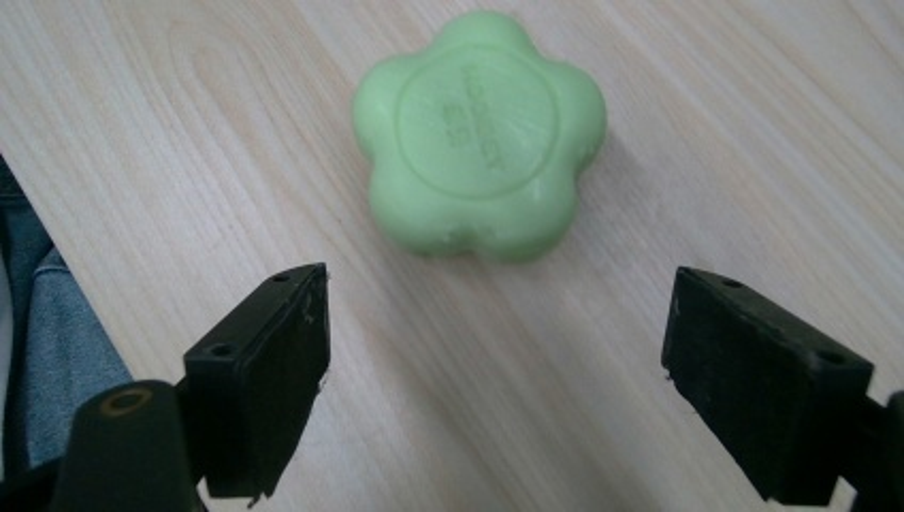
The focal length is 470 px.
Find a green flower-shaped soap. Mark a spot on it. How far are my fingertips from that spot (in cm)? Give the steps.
Where the fingertips would meet: pixel (487, 282), depth ≈ 11.2 cm
Green flower-shaped soap: pixel (480, 116), depth ≈ 11.0 cm
Ahead = object depth − fingertip depth = 11.0 − 11.2 = -0.2 cm
Right of the fingertips ≈ -0.2 cm
Down from the fingertips ≈ -4.0 cm
Straight-line distance = √(ahead² + right² + down²) = √((-0.2)² + (-0.2)² + (-4.0)²) = 4.0 cm
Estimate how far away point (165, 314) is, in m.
0.144
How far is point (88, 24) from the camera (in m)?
0.157
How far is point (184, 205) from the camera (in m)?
0.148
